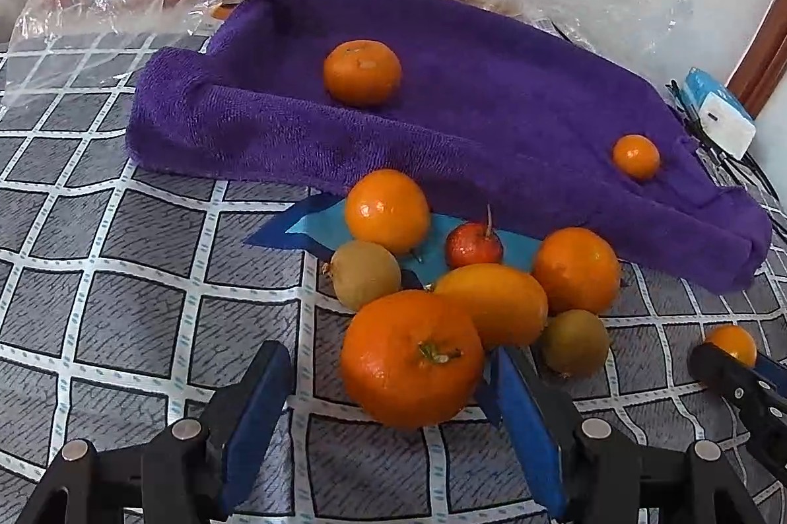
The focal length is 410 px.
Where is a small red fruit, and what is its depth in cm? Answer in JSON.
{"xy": [474, 244], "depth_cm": 15.2}
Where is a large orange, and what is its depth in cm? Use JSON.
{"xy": [412, 358], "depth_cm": 10.2}
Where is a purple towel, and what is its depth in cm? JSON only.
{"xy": [497, 117], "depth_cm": 23.8}
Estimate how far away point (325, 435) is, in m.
0.110
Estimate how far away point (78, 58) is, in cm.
18.5
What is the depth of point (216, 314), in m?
0.126
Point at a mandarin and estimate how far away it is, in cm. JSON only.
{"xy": [362, 72], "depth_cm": 18.9}
